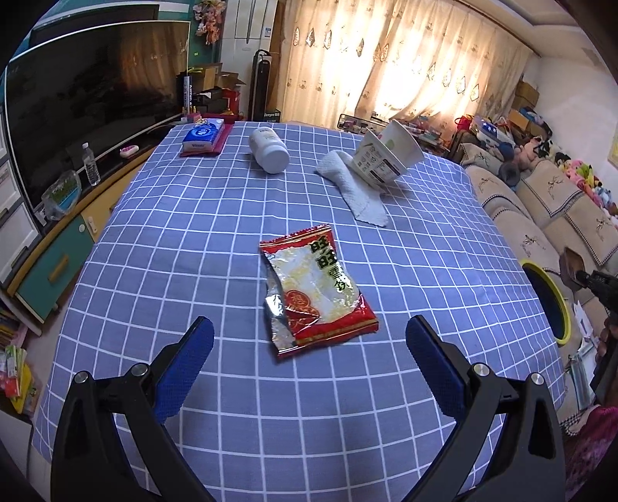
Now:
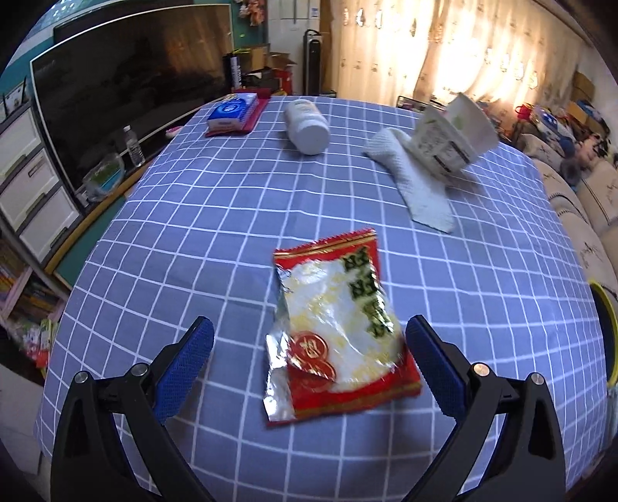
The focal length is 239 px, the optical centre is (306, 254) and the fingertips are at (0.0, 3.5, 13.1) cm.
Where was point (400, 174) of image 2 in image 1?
[344, 186]
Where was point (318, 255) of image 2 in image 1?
[292, 243]
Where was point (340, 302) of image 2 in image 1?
[311, 271]
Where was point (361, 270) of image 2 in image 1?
[323, 250]
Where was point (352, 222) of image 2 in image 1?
[311, 222]
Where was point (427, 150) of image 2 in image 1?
[365, 166]
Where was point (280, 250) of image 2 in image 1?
[263, 242]
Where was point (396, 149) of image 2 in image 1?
[341, 167]
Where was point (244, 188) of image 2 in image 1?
[225, 199]
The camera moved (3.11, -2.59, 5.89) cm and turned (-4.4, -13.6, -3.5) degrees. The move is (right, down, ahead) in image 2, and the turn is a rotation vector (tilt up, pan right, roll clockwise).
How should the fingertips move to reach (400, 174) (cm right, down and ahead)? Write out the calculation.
Match in image 1: (344, 186)
Lens distortion: too large to triangulate
Estimated depth ≈ 21.4 cm
Right of the camera ≈ 9.2 cm
Down from the camera ≈ -7.9 cm
Offset = (right, down, depth) - fingertips = (9.2, -7.9, 21.4) - (0.0, 3.5, 13.1) = (9.2, -11.4, 8.3) cm
Between the fingers? no
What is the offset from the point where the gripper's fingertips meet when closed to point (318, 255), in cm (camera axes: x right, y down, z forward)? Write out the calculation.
Match in image 1: (292, 243)
Lens distortion: small
With the camera's turn undone = (292, 243) rotated by (4.4, 13.6, 3.5) degrees = (351, 225)
Disparity in x = 351 - 318 = 33 px
Pixels from centre = 351 - 306 = 45 px
Depth = (focal length · move right - pixels from centre · move ahead) / disparity = (239 · 3.11 - 45 · 5.89) / 33 = (743.29 - 265.05) / 33 = 478.24 / 33 = 14.5 cm
Right of the camera = (x - centre x) · depth / focal length = (318 - 306) · 14.5 / 239 = 0.7 cm
Down from the camera = (y - centre y) · depth / focal length = (255 - 254) · 14.5 / 239 = 0.1 cm
Offset = (right, down, depth) - fingertips = (0.7, 0.1, 14.5) - (0.0, 3.5, 13.1) = (0.7, -3.4, 1.4) cm
Between the fingers? no
